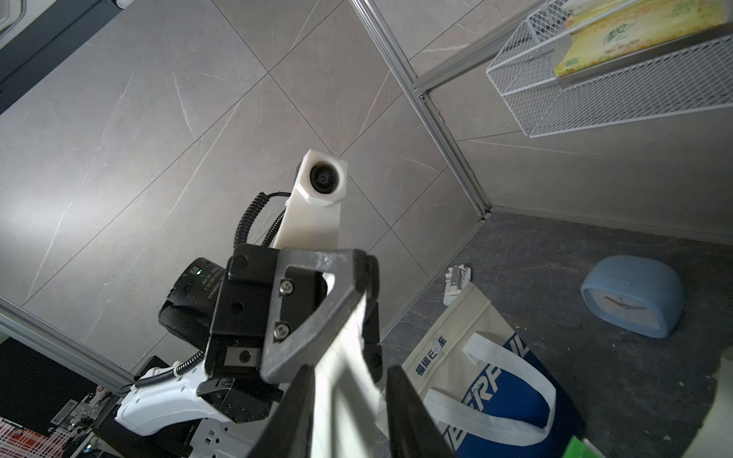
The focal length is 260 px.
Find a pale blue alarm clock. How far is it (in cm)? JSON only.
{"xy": [632, 291], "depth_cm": 35.1}
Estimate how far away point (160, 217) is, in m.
0.597
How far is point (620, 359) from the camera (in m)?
0.383
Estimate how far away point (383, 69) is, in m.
0.698
